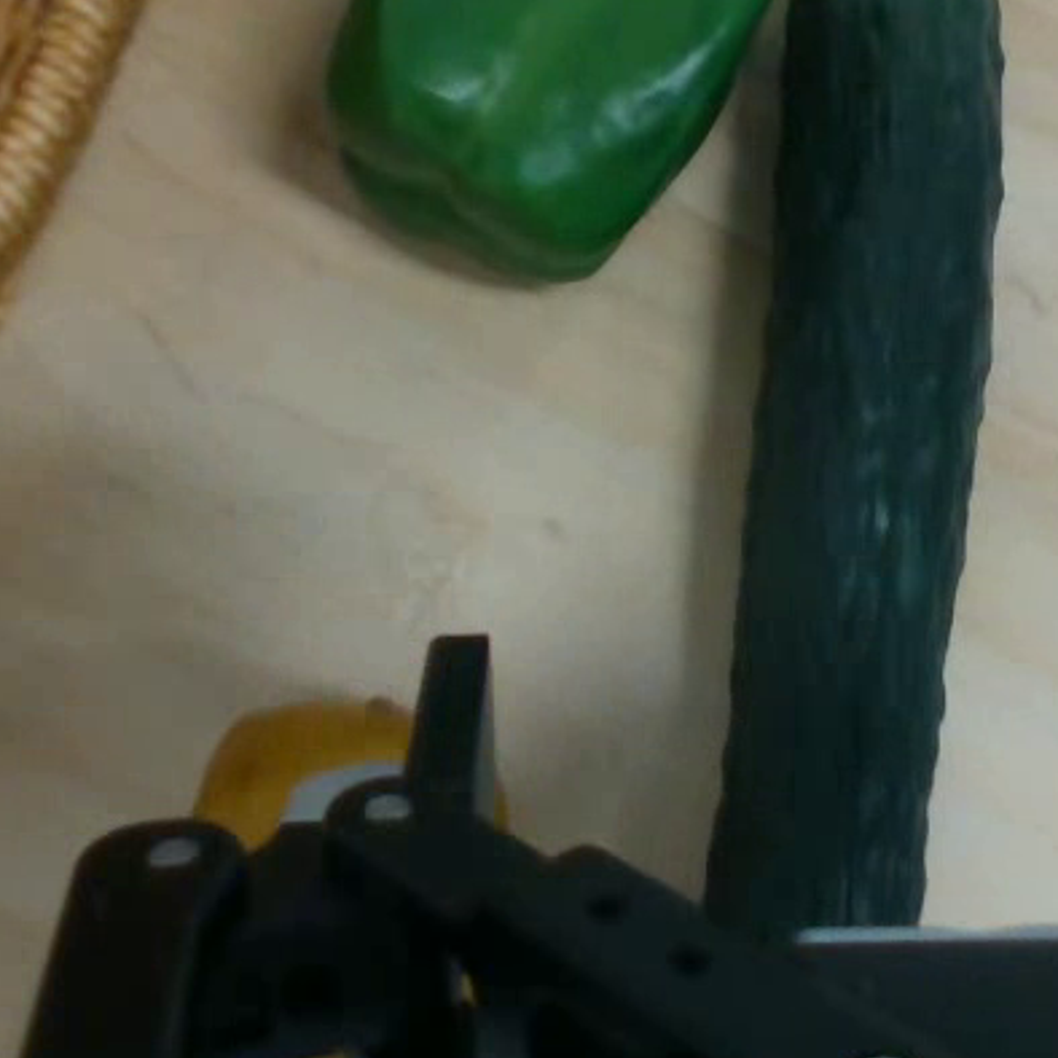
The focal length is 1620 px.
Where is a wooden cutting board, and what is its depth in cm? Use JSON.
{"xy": [253, 449], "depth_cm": 29.4}
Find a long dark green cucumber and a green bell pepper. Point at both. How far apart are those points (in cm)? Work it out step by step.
Long dark green cucumber: pixel (892, 63), depth ≈ 28.1 cm
Green bell pepper: pixel (559, 1), depth ≈ 25.8 cm
Offset across the image ≈ 5.7 cm
Depth offset = 28.1 - 25.8 = 2.3 cm
Straight-line distance = √(offset across the image² + depth offset²) = √(5.7² + 2.3²) = 6.1 cm
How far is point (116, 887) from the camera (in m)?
0.12
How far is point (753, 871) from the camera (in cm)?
25.8
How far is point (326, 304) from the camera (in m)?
0.30
